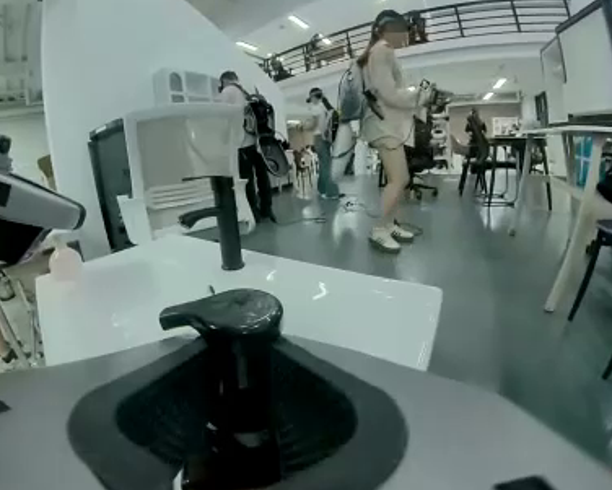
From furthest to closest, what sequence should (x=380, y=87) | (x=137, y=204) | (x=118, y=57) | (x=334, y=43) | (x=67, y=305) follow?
(x=334, y=43) → (x=118, y=57) → (x=380, y=87) → (x=137, y=204) → (x=67, y=305)

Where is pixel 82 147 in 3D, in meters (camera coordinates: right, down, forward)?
(-1.455, -0.630, 1.113)

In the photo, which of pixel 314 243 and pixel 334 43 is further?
pixel 334 43

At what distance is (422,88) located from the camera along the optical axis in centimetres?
126.5

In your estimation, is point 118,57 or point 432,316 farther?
point 118,57

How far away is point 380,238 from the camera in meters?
1.826

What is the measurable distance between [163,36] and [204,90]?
0.890 metres

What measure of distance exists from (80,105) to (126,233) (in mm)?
966

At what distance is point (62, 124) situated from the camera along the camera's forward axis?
967mm

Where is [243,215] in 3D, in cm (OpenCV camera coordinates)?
(-26.6, -12.5, 102.7)

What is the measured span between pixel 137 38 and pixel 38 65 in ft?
4.648

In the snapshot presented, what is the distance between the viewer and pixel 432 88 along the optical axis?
49.18 inches

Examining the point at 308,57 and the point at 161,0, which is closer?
the point at 161,0

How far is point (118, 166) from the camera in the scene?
114.9 cm

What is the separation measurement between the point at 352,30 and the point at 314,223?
548.7cm

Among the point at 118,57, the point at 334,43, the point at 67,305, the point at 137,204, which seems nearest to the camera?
the point at 67,305

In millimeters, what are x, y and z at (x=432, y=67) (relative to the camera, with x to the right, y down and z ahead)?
(2865, -3561, 4376)

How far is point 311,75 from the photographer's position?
5.275 metres

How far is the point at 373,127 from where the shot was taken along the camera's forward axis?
144.8 cm

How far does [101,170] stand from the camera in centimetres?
120.4

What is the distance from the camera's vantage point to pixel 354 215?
2639mm

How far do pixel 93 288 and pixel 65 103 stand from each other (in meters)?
1.595

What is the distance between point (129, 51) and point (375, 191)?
3763 millimetres
